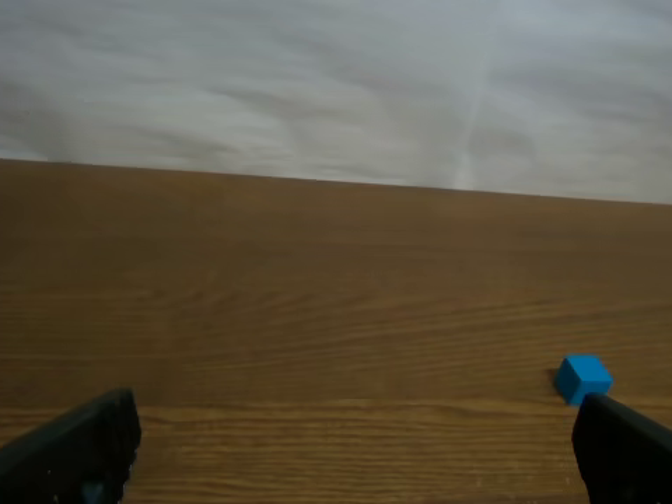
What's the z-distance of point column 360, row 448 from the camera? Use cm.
Somewhere near 28.6 centimeters.
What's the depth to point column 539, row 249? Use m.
About 0.538 meters.
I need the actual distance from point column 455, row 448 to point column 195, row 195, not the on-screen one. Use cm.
Somewhere around 42.3 centimeters.
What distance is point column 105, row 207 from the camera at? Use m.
The depth is 0.516 meters.
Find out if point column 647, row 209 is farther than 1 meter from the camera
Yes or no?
no
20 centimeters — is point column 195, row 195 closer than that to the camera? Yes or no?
no
